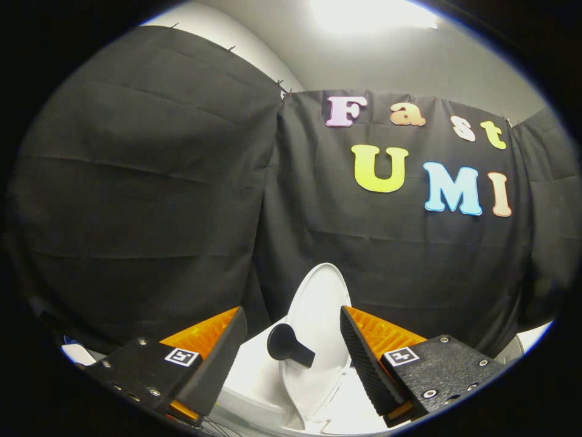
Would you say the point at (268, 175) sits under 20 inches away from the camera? No.
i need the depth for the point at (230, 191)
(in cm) Close to 97.8 centimeters.
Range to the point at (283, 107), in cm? Maybe 130.7 centimeters.
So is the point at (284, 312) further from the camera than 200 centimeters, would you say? No.
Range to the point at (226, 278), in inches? Somewhere near 35.7 inches.
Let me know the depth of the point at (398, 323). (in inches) 31.5 inches or so.
